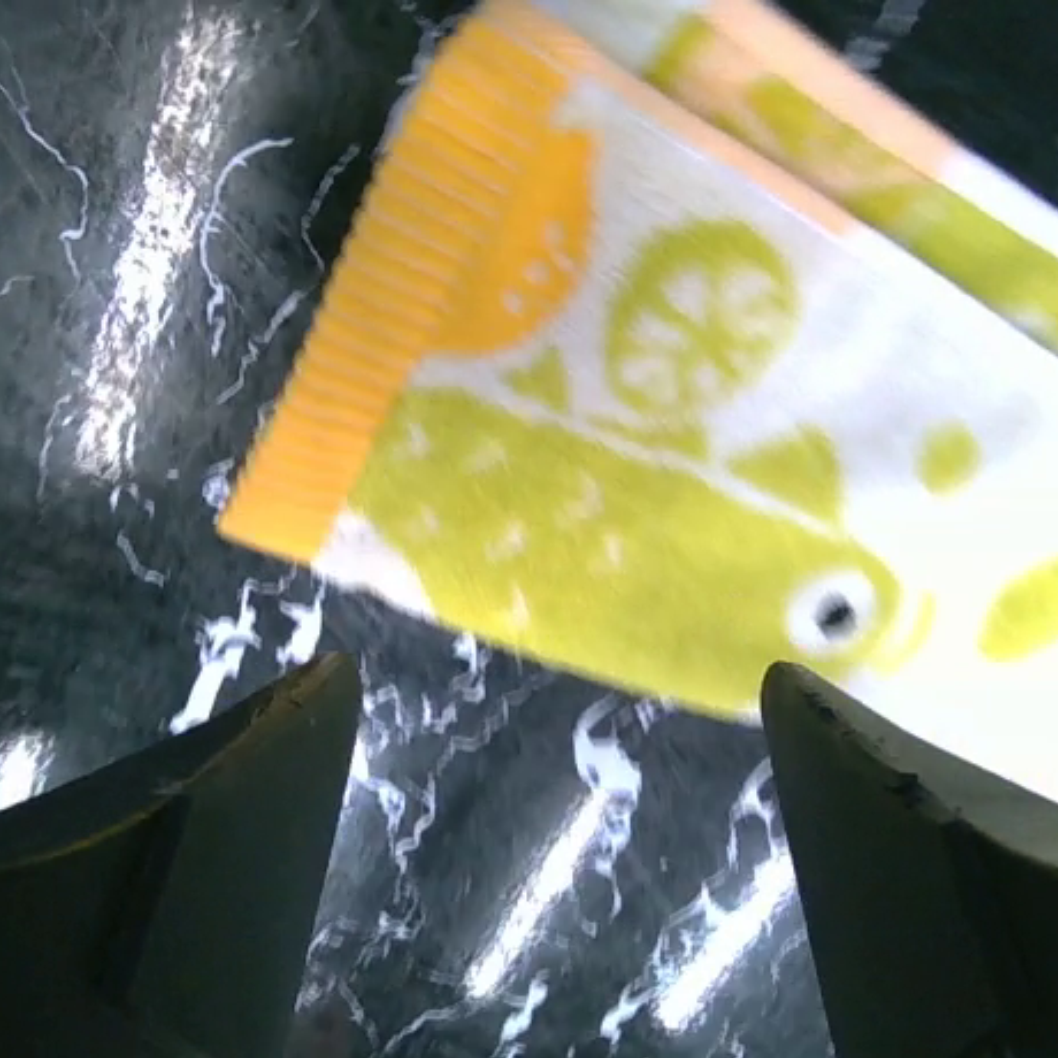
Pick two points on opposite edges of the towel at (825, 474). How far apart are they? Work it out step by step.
Physical size ≈ 10.8 cm
Opposite edges: (718, 714), (921, 263)
Apparent size = √((921 - 718)² + (714 - 263)²) = 495 px
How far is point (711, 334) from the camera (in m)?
0.16
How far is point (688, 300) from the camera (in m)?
0.16
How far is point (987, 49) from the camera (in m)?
0.15
